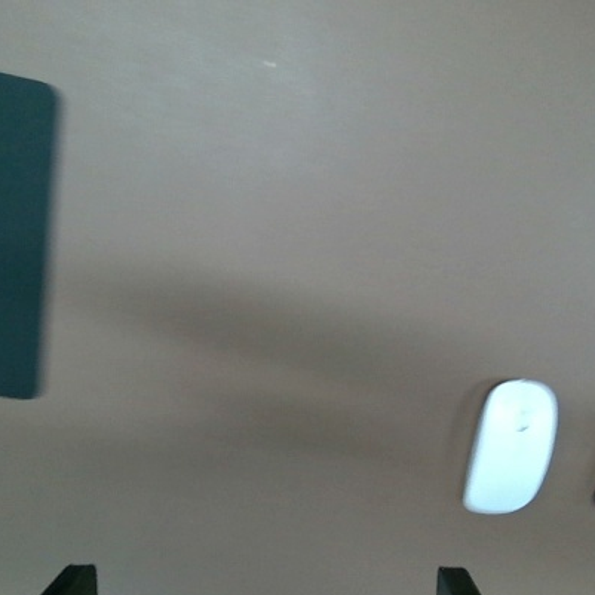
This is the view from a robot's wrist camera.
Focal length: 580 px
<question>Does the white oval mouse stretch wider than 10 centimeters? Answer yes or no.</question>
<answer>No.</answer>
